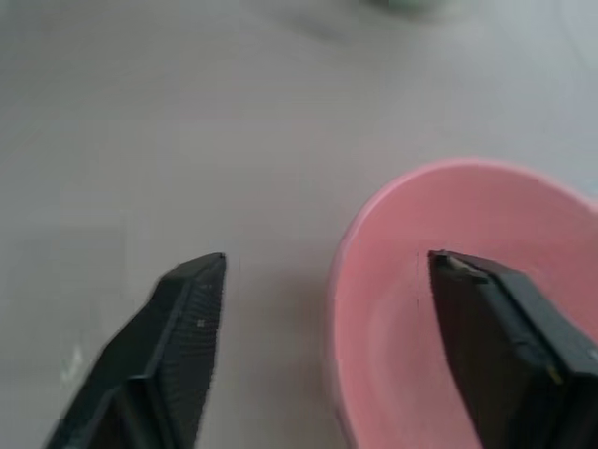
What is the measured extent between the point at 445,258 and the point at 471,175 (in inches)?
2.56

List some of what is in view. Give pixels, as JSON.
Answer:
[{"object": "pink bowl", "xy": [466, 205]}]

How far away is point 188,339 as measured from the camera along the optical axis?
0.232 ft

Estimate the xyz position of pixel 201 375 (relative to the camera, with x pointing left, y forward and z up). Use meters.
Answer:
(0.019, 0.076, -0.031)

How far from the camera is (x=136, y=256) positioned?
0.522 feet

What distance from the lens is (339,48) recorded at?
0.247 m

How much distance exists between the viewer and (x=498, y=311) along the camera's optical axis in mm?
67

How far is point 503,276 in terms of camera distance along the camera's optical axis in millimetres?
75

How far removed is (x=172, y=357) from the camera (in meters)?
0.064

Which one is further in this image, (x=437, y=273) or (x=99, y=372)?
(x=437, y=273)

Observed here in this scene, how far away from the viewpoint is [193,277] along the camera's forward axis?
79 mm

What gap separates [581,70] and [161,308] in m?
0.388

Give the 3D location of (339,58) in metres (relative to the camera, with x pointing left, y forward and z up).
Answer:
(-0.030, 0.243, 0.110)

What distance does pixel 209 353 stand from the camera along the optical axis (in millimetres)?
82
